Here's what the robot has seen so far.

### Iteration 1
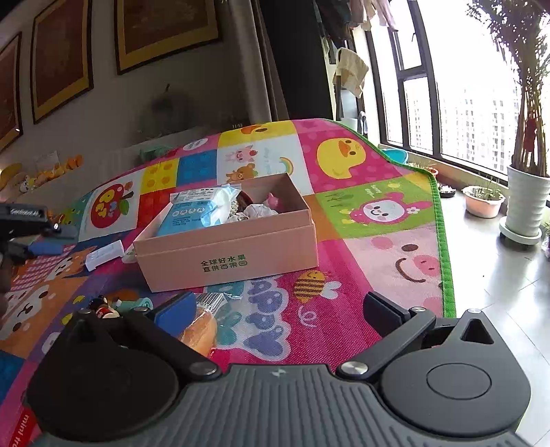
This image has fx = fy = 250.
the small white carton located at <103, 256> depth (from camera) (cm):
35.6
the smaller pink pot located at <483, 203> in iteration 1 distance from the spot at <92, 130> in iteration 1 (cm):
263.9
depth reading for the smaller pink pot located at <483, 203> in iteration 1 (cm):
130.7

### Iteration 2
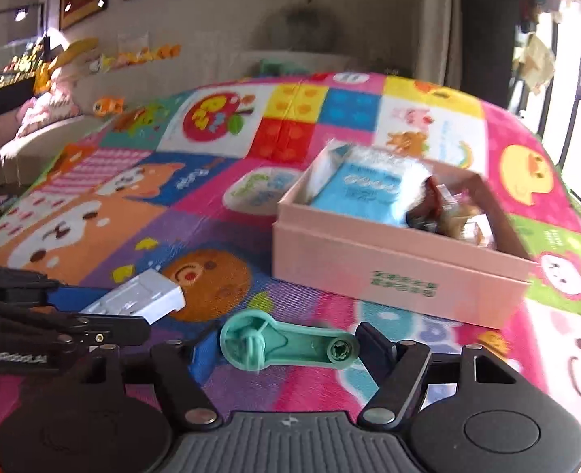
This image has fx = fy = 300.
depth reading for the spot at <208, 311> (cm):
20.6
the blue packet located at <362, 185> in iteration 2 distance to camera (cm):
21.2
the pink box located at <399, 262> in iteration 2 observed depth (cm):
19.4
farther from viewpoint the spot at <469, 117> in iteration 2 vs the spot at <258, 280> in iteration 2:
spot at <469, 117> in iteration 2
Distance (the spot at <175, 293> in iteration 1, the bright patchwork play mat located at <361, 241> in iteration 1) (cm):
23.4
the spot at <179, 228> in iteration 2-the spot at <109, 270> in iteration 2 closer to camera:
spot at <109, 270> in iteration 2
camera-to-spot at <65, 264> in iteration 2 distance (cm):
23.5
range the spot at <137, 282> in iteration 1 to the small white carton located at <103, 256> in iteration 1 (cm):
12.5
